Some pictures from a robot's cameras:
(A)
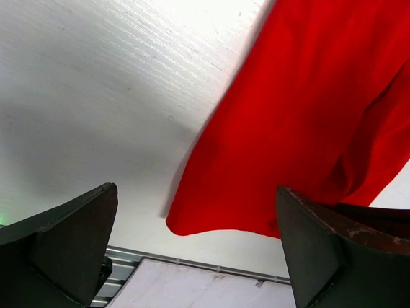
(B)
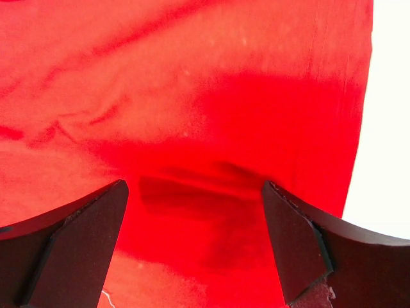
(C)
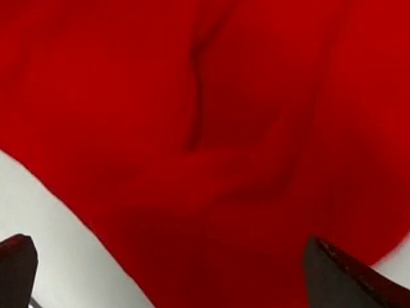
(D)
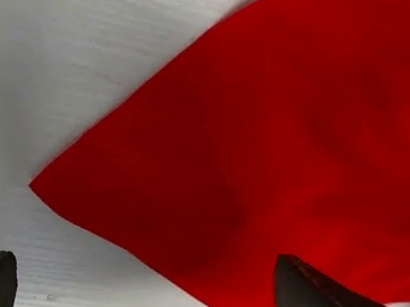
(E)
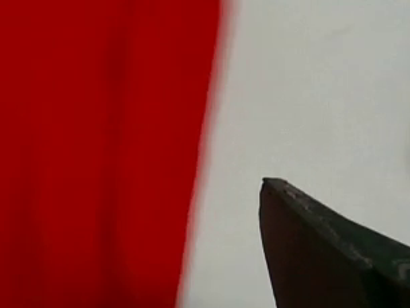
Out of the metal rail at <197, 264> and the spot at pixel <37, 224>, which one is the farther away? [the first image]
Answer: The metal rail at <197, 264>.
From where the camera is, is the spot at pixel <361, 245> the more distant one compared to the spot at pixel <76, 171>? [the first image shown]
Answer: Nope.
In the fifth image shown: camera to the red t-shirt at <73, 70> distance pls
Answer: About 353 mm.
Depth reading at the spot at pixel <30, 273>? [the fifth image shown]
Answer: About 348 mm.
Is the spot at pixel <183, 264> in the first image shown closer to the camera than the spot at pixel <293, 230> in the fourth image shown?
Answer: Nope.
